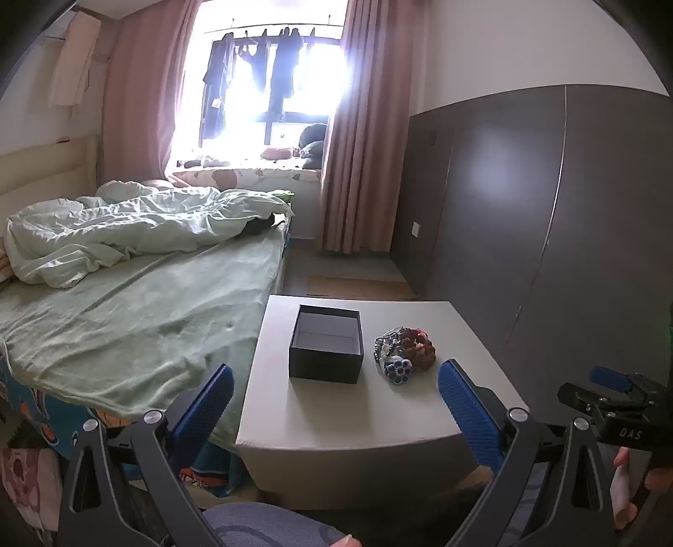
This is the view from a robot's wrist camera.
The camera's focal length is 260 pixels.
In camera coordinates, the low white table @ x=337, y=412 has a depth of 31.8 cm.
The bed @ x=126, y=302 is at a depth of 45.2 cm.
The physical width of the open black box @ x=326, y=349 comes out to 10.4 cm.
